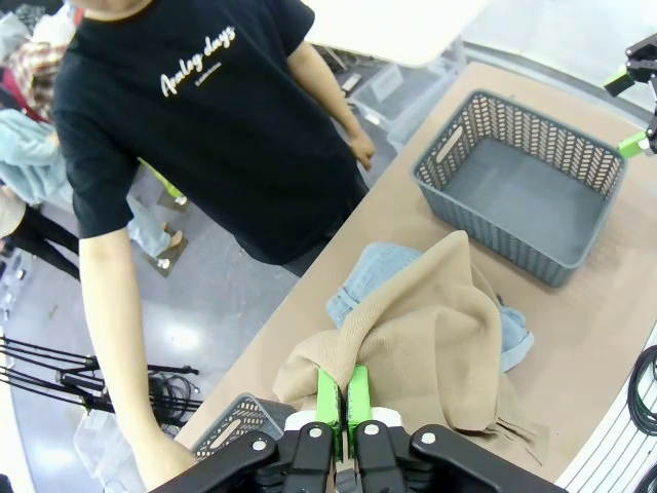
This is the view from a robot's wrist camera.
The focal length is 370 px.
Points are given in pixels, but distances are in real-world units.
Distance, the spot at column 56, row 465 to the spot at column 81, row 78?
Approximately 317.3 centimetres.

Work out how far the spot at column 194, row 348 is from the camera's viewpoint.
186.5 centimetres, roughly.

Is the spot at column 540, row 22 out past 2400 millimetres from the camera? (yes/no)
no

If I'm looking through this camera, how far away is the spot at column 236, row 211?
It's about 66.2 centimetres away.

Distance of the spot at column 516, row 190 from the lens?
I'd say 60.7 centimetres.

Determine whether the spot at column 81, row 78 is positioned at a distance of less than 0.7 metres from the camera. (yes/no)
yes

